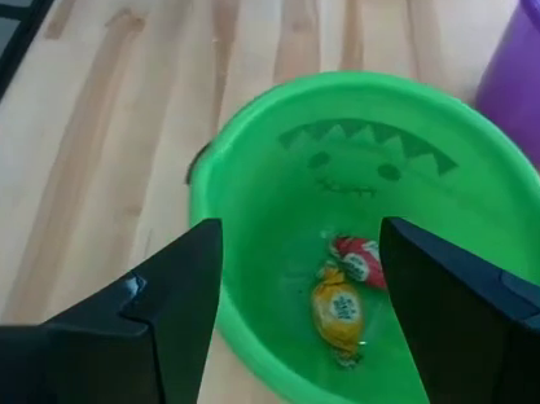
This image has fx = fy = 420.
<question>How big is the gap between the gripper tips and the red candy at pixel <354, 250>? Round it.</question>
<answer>19 centimeters</answer>
